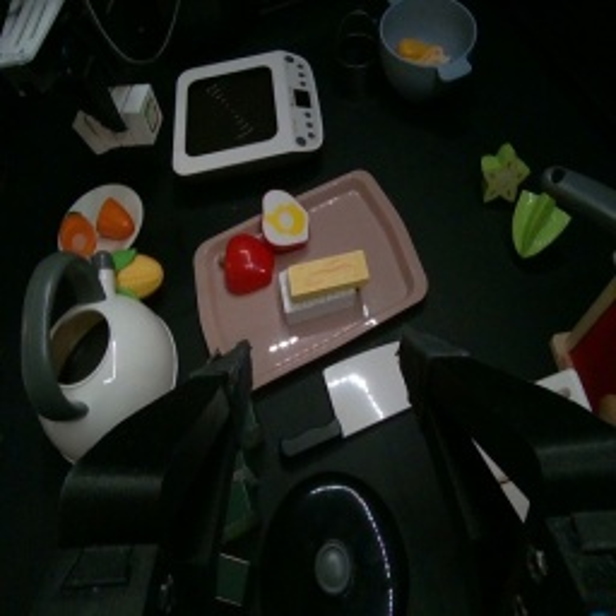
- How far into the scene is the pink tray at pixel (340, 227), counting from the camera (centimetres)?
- 45.7cm.
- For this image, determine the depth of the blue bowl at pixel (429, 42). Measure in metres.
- 0.561m.
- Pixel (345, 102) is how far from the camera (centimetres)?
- 55.8cm.
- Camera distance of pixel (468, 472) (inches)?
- 4.4in.
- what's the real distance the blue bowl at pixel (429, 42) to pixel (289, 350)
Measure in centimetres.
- 42.0cm.
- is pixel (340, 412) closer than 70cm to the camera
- Yes.
